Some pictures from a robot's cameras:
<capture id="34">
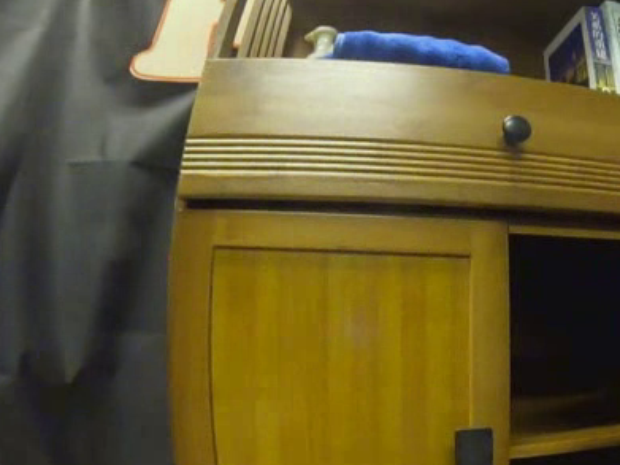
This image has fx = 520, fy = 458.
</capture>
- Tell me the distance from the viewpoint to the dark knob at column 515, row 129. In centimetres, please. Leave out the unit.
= 38.1
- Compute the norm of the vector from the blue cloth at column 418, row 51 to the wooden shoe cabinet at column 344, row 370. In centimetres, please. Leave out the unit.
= 33.3
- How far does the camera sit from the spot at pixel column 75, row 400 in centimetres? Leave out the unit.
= 69.1
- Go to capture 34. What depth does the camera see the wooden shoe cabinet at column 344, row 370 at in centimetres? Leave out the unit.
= 37.3
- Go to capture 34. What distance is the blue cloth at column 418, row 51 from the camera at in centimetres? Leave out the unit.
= 45.1
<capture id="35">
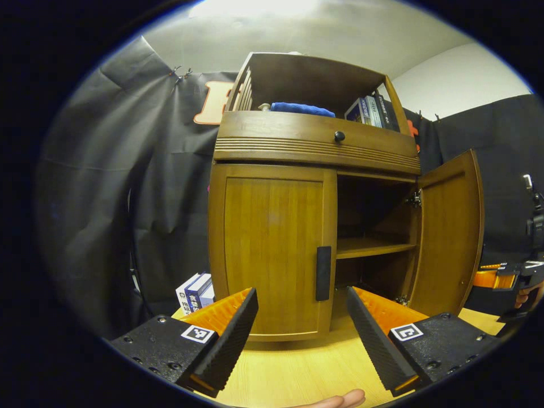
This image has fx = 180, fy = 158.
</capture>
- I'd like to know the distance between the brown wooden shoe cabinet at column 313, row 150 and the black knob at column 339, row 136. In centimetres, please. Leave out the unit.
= 7.3
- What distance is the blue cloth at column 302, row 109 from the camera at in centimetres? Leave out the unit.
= 40.7
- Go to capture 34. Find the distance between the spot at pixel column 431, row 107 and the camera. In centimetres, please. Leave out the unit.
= 41.3
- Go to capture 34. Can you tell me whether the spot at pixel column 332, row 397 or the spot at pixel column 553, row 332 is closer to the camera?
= spot at pixel column 332, row 397
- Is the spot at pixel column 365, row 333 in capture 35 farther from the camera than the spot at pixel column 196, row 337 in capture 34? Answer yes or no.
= No.
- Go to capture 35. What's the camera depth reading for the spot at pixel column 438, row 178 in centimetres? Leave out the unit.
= 30.6
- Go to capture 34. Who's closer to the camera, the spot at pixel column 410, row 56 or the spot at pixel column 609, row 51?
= spot at pixel column 410, row 56
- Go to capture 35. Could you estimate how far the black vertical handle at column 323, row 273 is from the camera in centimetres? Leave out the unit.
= 33.9
